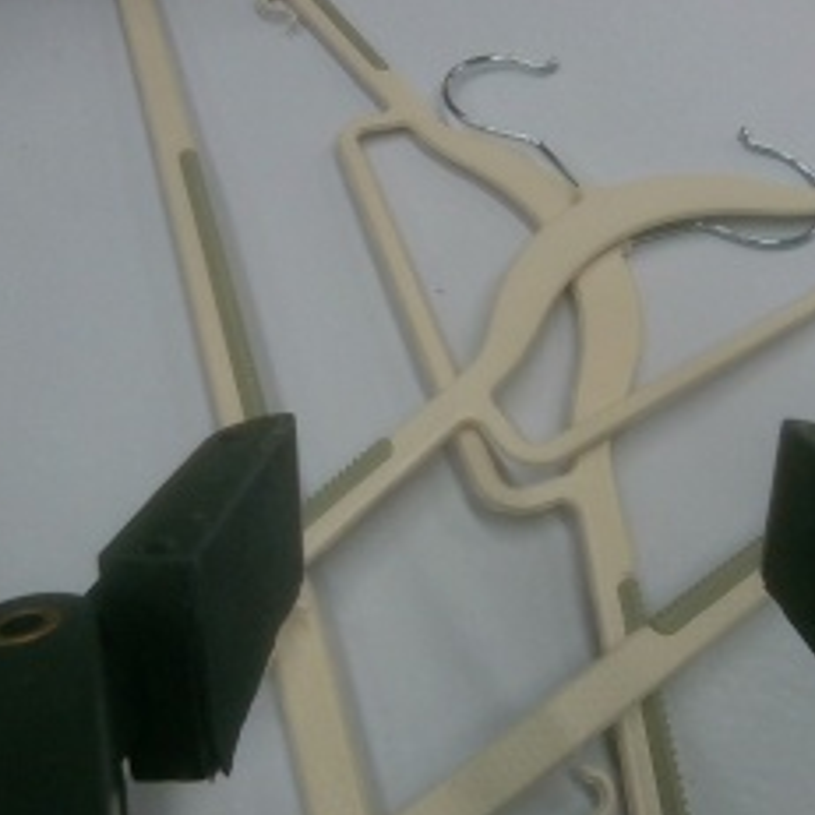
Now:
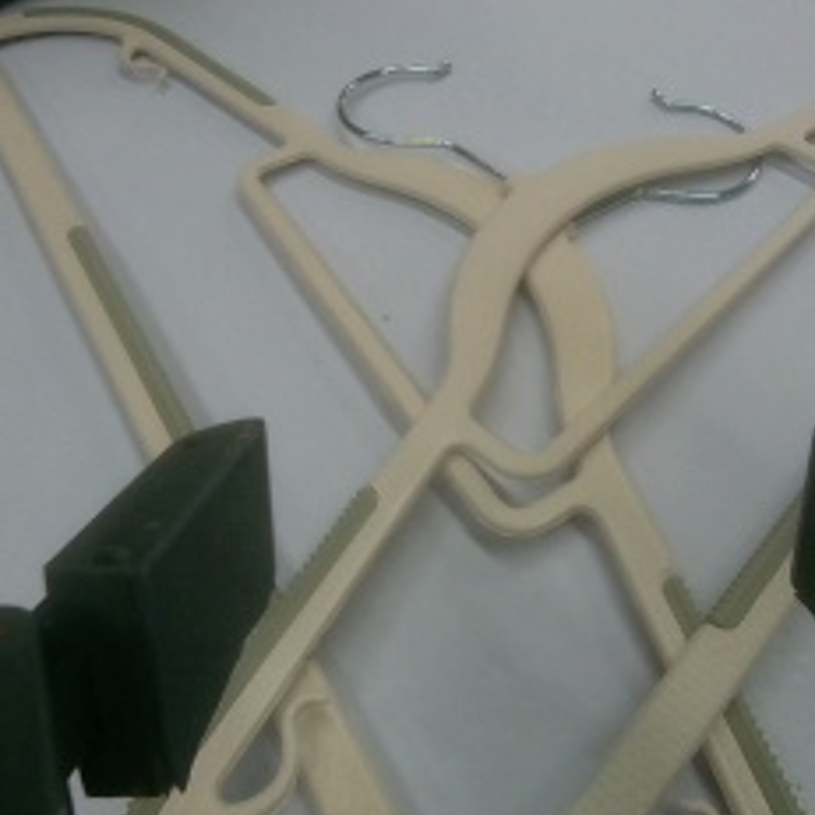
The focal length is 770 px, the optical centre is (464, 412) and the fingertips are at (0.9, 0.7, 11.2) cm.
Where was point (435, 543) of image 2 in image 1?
[434, 501]
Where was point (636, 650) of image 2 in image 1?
[582, 633]
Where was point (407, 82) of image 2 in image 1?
[514, 73]
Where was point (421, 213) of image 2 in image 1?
[495, 201]
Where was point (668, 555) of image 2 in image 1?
[632, 560]
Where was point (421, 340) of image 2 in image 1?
[466, 318]
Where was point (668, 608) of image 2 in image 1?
[619, 605]
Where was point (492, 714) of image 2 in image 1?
[446, 656]
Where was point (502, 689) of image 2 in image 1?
[460, 638]
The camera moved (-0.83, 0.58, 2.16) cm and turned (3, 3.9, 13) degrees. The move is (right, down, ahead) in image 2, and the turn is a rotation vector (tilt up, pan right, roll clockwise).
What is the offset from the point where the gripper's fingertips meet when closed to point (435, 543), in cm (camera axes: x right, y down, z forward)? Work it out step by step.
Same point in image 1: (434, 501)
Lens distortion: small
Corrected for the turn = (434, 501) rotated by (-3, -3.9, -13) degrees = (407, 553)
Disparity in x = 407 - 435 = -28 px
Pixels from centre = 407 - 464 = -57 px
Depth = (focal length * move right - pixels from centre * move ahead) / disparity = (770 * (-0.83) - (-57) * 2.16) / (-28) = (-639.1 - (-123.12)) / (-28) = -515.98 / (-28) = 18.4 cm
Right of the camera = (x - centre x) * depth / focal length = (435 - 464) * 18.4 / 770 = -0.7 cm
Down from the camera = (y - centre y) * depth / focal length = (543 - 412) * 18.4 / 770 = 3.1 cm
Offset = (right, down, depth) - fingertips = (-0.7, 3.1, 18.4) - (0.9, 0.7, 11.2) = (-1.6, 2.4, 7.2) cm
Between the fingers? no
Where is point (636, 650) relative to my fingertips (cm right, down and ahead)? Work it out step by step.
Same point in image 1: (582, 633)
Lens distortion: small
Corrected for the turn = (582, 633) rotated by (-3, -3.9, -13) degrees = (582, 648)
Disparity in x = 582 - 636 = -54 px
Pixels from centre = 582 - 464 = 118 px
Depth = (focal length * move right - pixels from centre * move ahead) / disparity = (770 * (-0.83) - 118 * 2.16) / (-54) = (-639.1 - 254.88) / (-54) = -893.98 / (-54) = 16.6 cm
Right of the camera = (x - centre x) * depth / focal length = (636 - 464) * 16.6 / 770 = 3.7 cm
Down from the camera = (y - centre y) * depth / focal length = (650 - 412) * 16.6 / 770 = 5.1 cm
Offset = (right, down, depth) - fingertips = (3.7, 5.1, 16.6) - (0.9, 0.7, 11.2) = (2.8, 4.4, 5.4) cm
Between the fingers? no
